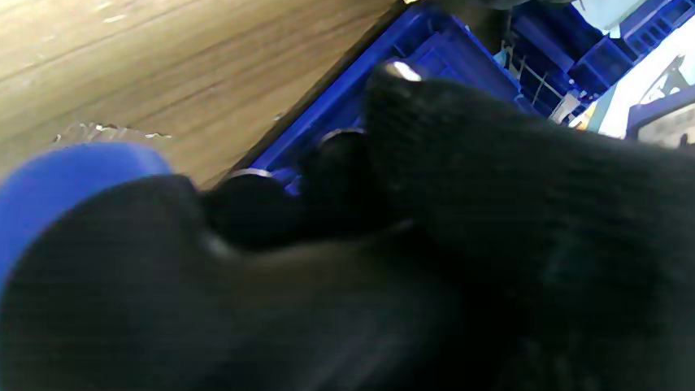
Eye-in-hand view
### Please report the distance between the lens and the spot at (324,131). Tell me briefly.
Estimated at 321mm.

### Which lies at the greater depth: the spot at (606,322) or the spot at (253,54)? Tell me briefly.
I'd go with the spot at (253,54).

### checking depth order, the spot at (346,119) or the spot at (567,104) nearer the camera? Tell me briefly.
The spot at (346,119) is nearer the lens.

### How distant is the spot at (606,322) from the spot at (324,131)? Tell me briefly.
It comes to 273mm.

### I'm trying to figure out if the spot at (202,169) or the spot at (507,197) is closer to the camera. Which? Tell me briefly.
That would be the spot at (507,197).

